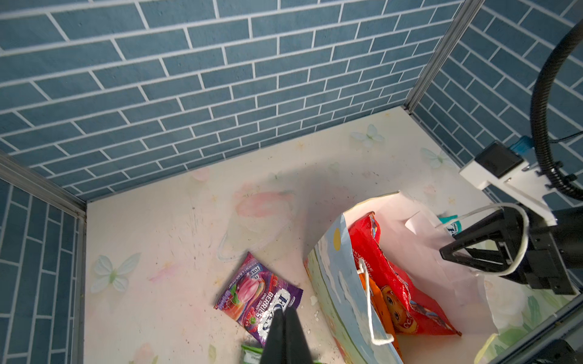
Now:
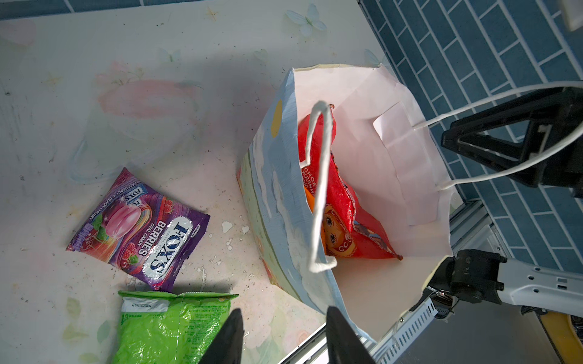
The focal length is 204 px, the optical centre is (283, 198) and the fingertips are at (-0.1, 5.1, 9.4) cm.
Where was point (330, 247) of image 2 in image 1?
[396, 323]
